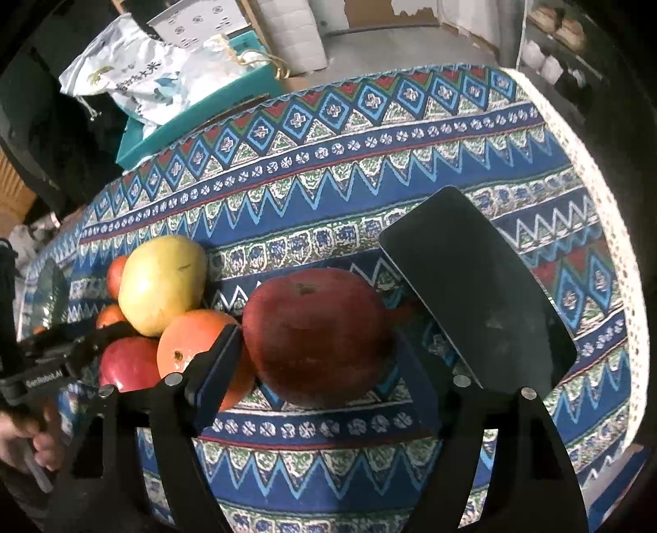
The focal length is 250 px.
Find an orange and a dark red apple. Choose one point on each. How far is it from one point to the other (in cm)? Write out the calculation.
Orange: at (192, 332), depth ≈ 12.4 cm
Dark red apple: at (318, 335), depth ≈ 8.6 cm
Difference across the image ≈ 7.0 cm
Depth difference = 12.4 − 8.6 = 3.8 cm
Total distance = √(difference across the image² + depth difference²) = √(7.0² + 3.8²) = 8.0 cm
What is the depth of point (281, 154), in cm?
20.5
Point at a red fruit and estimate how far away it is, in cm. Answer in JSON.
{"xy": [115, 272], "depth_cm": 16.9}
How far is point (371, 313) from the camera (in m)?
0.095
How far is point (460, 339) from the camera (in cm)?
12.5
